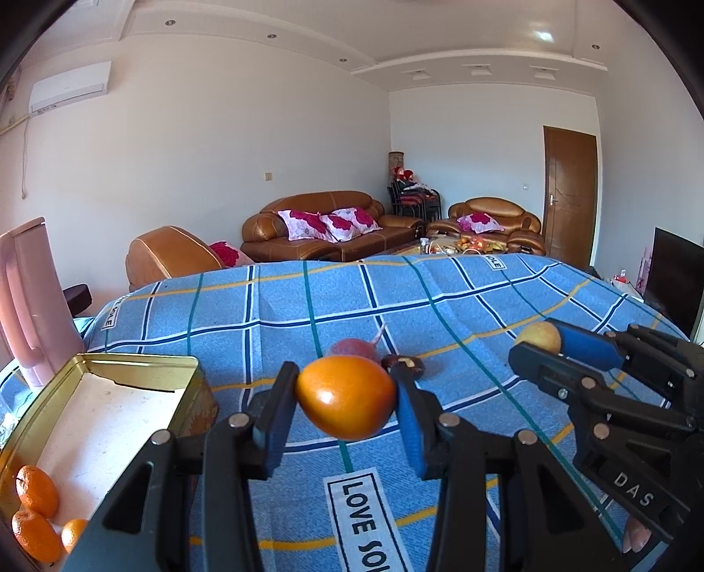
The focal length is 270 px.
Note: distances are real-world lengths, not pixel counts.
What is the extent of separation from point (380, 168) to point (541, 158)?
8.646ft

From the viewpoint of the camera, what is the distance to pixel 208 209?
223.1 centimetres

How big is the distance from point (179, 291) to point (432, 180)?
14.387ft

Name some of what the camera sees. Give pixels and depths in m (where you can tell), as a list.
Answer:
- gold tin [131,367]: 0.207 m
- orange fruit [346,403]: 0.092 m
- small dark brown fruit [410,362]

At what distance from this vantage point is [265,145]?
247.3 centimetres

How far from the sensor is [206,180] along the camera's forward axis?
2125 millimetres

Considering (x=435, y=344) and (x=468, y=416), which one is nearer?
(x=468, y=416)

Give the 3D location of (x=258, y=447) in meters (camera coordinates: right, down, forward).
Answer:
(-0.026, 0.045, 0.071)

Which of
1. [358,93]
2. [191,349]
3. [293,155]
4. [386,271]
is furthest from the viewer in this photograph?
[358,93]

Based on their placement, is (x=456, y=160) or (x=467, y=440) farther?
(x=456, y=160)

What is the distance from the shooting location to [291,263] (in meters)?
0.382

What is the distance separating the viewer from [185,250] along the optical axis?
1089 millimetres

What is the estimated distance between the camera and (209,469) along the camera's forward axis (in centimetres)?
5.5

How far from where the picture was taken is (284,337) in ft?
0.964

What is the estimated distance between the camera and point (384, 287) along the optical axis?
35.1 cm

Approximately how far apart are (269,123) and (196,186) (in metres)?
1.104

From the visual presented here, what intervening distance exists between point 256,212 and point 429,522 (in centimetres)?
290.8

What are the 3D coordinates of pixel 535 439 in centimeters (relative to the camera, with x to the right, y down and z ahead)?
(6.0, 4.3, 6.0)
